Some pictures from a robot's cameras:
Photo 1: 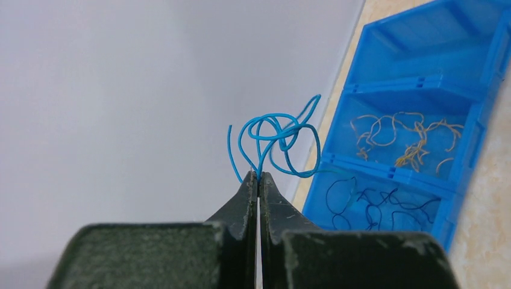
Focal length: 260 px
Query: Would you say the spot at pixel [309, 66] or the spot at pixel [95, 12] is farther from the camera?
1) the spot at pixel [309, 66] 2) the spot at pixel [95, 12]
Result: 1
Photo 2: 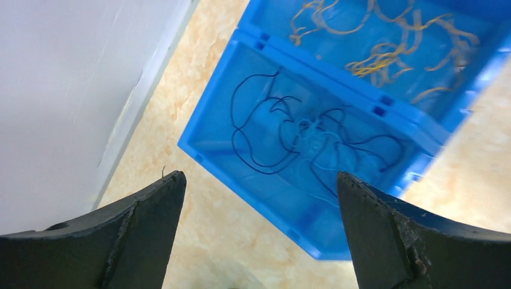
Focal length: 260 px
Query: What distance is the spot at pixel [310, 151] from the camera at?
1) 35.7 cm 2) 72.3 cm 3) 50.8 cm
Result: 1
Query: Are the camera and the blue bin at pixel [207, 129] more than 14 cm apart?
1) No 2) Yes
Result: 2
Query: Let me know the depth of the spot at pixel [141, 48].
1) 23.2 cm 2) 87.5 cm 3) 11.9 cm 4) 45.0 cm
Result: 4
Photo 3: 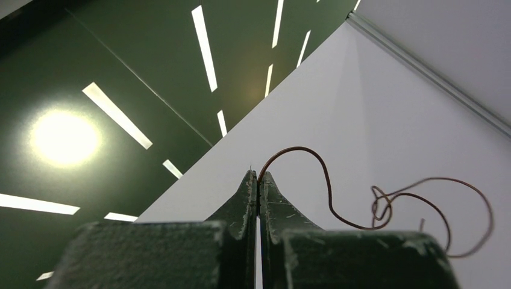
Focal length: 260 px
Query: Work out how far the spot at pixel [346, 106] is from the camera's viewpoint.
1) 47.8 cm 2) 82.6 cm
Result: 2
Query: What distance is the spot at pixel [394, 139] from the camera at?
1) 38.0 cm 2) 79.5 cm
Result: 2
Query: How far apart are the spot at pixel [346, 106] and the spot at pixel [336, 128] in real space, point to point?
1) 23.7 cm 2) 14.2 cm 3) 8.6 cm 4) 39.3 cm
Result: 3
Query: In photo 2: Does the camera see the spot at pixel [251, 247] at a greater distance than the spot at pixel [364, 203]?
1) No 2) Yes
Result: 2
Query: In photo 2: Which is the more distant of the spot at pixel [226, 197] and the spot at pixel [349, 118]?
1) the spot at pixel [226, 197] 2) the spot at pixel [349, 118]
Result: 1
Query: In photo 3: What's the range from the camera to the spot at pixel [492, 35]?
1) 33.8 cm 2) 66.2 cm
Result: 2
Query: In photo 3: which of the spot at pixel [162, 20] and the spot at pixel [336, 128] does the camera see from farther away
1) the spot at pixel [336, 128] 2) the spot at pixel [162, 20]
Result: 2
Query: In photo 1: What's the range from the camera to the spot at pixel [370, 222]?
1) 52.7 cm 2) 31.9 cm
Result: 1
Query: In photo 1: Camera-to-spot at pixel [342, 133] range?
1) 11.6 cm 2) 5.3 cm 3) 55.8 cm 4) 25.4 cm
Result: 3
